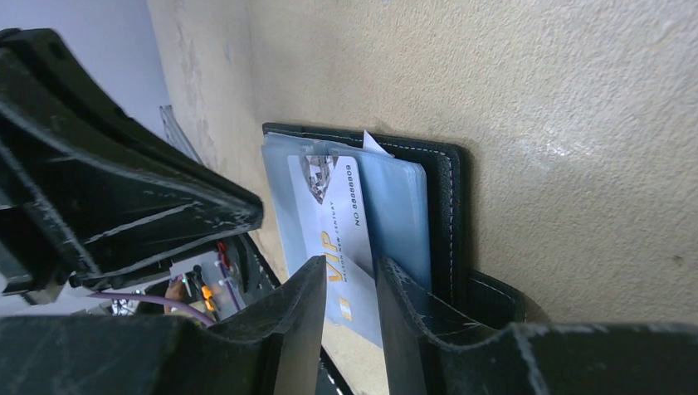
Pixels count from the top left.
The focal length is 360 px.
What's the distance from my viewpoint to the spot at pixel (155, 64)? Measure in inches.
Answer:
It's roughly 23.1in from the lens.
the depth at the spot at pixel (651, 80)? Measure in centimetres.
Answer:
The spot at pixel (651, 80) sits about 6.3cm away.
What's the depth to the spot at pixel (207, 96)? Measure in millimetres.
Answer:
Somewhere near 352mm.
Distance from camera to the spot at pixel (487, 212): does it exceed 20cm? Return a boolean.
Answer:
False
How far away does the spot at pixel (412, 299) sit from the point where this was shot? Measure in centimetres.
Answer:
Looks like 9.3cm.
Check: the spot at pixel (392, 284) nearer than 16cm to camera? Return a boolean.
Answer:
True
